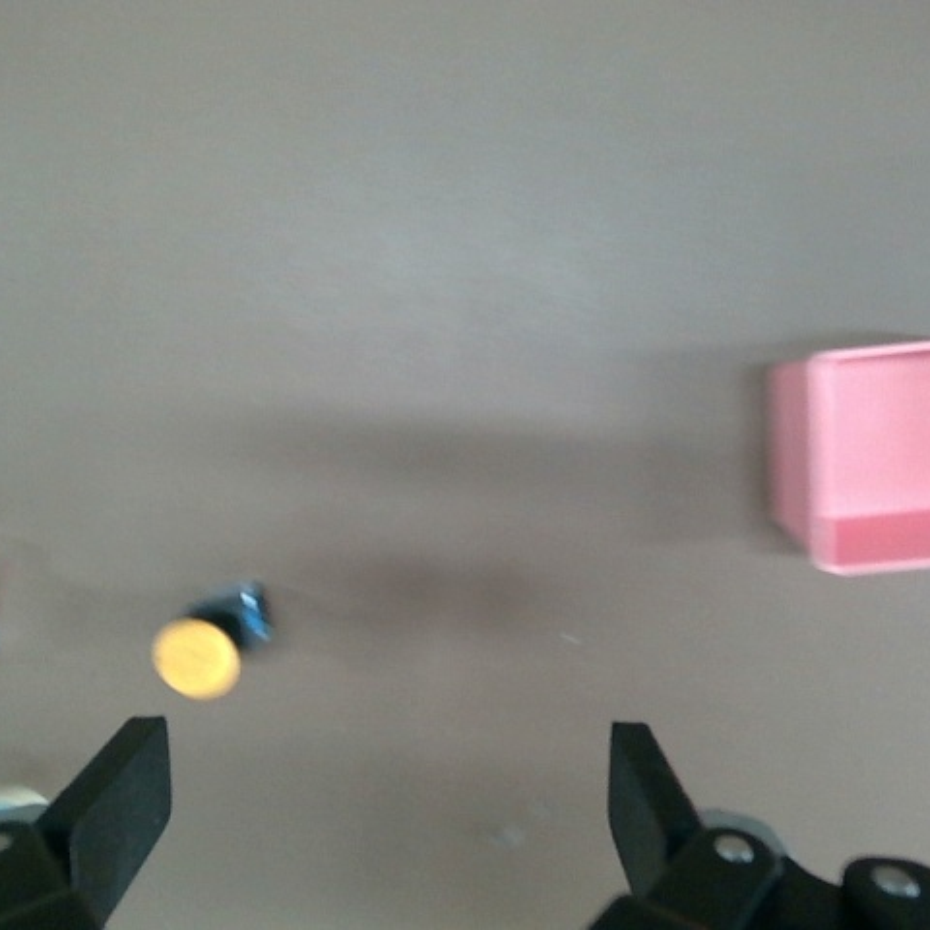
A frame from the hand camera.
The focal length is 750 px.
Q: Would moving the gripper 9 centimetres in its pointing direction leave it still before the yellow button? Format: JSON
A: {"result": true}
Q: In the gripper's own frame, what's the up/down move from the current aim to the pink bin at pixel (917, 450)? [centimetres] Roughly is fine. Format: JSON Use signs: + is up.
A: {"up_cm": 4}
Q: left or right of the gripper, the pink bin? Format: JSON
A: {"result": "right"}
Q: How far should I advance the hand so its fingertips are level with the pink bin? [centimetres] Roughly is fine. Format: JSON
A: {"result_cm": 26}
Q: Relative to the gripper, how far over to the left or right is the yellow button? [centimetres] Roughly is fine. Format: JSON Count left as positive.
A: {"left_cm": 11}
